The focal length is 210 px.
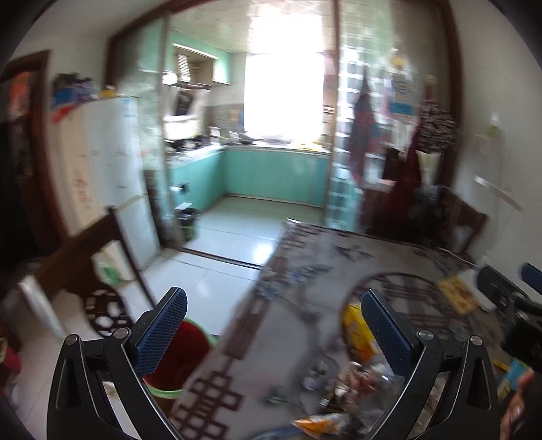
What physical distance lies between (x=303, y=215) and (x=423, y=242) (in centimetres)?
166.9

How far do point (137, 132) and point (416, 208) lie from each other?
7.449 ft

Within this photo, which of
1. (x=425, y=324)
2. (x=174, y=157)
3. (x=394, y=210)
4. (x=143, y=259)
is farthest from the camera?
(x=174, y=157)

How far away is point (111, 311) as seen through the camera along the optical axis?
0.464 meters

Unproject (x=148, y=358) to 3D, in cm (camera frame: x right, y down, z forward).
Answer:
(-5.2, 5.5, 6.4)

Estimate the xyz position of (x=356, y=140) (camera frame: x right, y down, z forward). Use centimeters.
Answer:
(45.7, -47.4, 99.6)

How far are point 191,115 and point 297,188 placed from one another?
1.838 meters

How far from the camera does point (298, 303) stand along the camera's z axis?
496 millimetres

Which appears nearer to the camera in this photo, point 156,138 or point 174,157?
point 156,138

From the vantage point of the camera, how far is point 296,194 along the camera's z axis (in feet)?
9.270

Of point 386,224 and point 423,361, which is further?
point 386,224

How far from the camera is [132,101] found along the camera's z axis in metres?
1.125

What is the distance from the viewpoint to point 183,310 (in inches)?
4.15

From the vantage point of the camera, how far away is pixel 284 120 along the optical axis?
9.373ft

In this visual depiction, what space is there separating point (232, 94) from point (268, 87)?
59.3 cm

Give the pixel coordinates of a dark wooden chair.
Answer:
[76, 262]

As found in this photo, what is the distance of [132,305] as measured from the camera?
1.257m

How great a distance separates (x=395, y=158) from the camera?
0.969m
